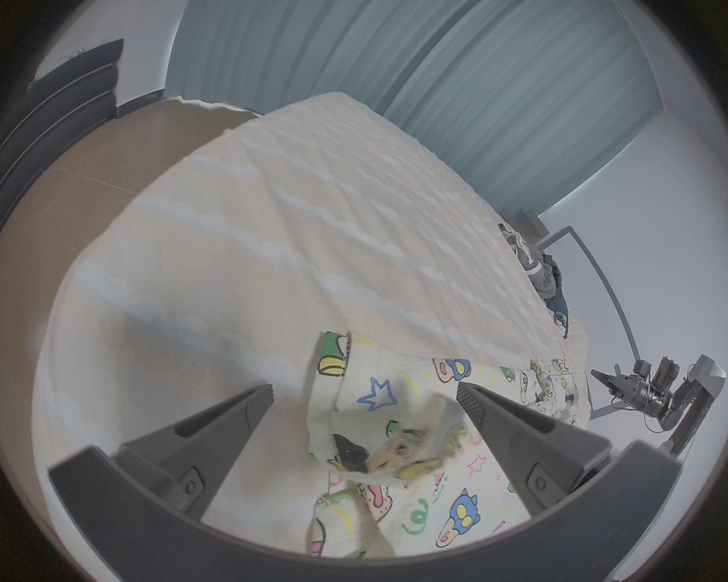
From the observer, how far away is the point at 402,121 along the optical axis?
3.371ft

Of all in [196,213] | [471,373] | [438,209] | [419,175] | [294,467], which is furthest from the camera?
[419,175]

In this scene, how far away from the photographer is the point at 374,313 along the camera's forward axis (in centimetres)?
16.4

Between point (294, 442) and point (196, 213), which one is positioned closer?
point (294, 442)

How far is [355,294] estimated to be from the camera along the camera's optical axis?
16.4cm

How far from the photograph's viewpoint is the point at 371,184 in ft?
0.94

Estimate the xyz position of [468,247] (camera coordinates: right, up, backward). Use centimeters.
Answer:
(21.6, 9.0, -37.5)

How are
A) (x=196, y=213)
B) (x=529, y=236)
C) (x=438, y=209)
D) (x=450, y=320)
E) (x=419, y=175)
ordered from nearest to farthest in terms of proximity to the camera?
1. (x=196, y=213)
2. (x=450, y=320)
3. (x=438, y=209)
4. (x=419, y=175)
5. (x=529, y=236)

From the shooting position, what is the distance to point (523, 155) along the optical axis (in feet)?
3.46

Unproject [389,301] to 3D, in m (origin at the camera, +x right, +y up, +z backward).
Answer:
(0.023, -0.010, -0.181)

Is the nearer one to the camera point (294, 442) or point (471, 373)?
point (294, 442)

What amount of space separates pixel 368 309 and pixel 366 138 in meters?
0.47

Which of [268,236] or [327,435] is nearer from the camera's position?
[327,435]

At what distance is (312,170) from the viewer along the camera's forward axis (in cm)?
22.4

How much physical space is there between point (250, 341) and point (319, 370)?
0.04 meters

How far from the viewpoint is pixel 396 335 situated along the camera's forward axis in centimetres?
16.5

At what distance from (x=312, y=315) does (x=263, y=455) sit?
0.297 ft

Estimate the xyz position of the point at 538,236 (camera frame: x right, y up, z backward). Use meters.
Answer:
(1.676, 0.524, -1.472)

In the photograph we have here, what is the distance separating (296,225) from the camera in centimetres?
16.6

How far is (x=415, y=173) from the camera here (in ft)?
1.48

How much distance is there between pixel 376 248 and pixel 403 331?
9.3 cm

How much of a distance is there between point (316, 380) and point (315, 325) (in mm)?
38

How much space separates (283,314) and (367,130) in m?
0.60
